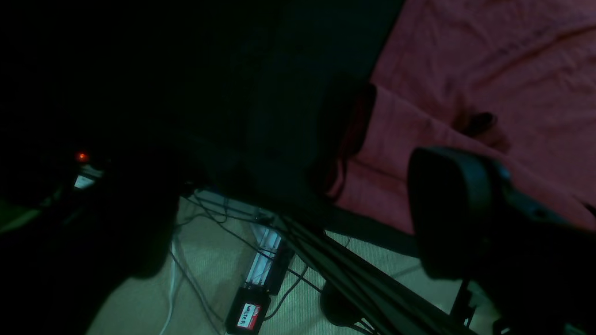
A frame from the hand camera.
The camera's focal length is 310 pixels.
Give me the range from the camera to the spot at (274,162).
Approximately 191mm.

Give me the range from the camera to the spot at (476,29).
Approximately 233mm.

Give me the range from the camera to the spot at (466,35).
Approximately 230mm.

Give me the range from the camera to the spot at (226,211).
Approximately 904mm.

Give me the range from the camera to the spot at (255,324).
Approximately 895mm.

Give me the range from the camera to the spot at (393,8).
Approximately 209mm.

